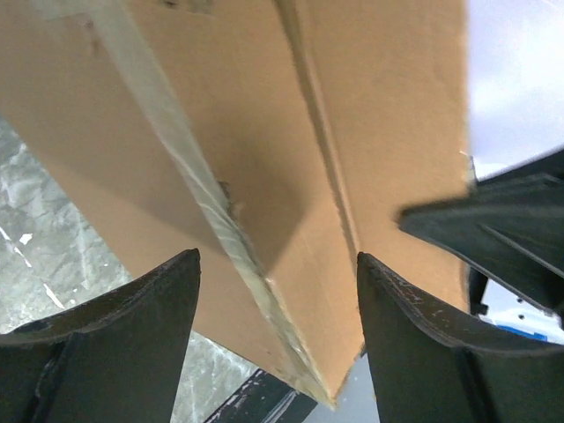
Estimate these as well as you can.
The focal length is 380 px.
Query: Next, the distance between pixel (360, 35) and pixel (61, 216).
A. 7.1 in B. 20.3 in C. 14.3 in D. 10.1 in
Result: D
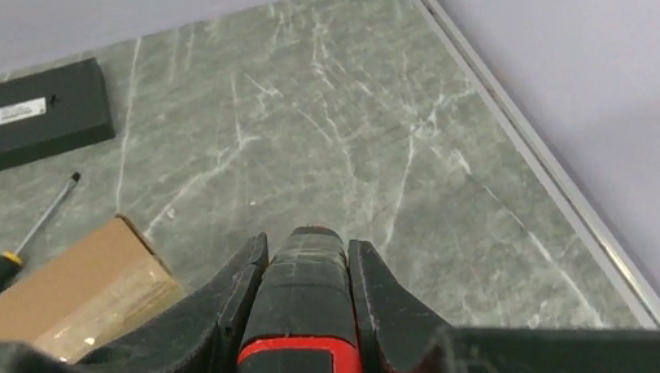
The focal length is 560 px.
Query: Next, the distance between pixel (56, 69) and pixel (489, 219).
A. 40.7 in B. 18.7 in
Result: B
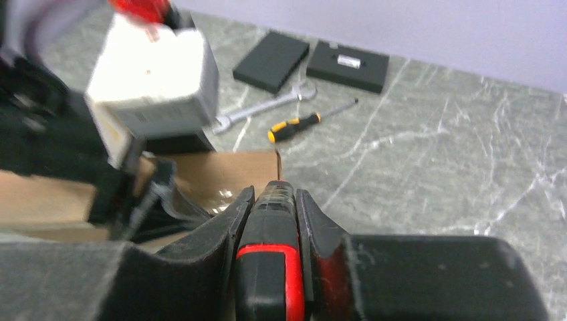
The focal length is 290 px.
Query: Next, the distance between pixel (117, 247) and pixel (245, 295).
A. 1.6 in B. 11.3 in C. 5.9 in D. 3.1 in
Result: A
